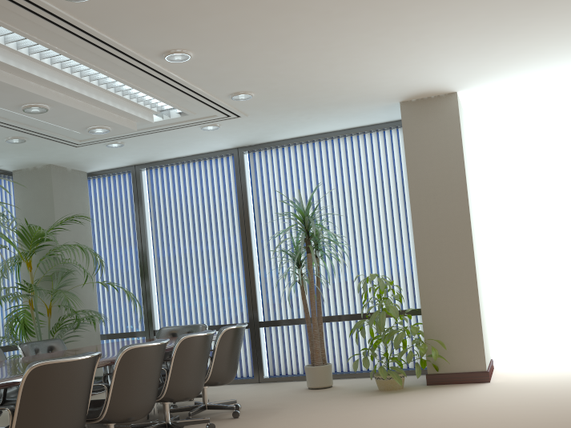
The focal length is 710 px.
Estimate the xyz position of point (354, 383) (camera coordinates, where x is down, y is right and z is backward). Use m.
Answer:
(1.95, 0.79, -8.02)

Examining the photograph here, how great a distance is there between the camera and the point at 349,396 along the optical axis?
23.3 feet

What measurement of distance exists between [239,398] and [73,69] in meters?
3.90

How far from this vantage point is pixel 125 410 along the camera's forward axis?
4758mm

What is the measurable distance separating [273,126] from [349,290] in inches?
86.8

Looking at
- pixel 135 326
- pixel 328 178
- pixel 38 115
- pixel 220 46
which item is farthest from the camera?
pixel 135 326

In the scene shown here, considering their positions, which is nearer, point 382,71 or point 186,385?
point 186,385

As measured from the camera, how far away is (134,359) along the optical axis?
188 inches

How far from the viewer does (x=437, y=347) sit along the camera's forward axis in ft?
24.2

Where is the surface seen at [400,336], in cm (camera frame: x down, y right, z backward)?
(125, 116, -712)

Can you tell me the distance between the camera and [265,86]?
6.67 metres

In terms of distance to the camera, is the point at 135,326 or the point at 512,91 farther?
the point at 135,326

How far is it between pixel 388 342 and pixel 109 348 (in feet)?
10.1

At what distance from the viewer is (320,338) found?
804 centimetres

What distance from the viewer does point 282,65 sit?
6.10 meters

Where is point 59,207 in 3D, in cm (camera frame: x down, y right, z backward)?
(-8, -292, -912)

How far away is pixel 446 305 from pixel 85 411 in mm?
4263

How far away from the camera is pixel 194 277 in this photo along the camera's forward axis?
9.42 metres

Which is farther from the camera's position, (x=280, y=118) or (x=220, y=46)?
(x=280, y=118)

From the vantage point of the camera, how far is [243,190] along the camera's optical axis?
9.13 meters

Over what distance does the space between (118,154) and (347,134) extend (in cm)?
288

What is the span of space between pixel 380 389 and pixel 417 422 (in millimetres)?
1842

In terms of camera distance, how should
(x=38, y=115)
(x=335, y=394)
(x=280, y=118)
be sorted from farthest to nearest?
(x=280, y=118) > (x=335, y=394) > (x=38, y=115)
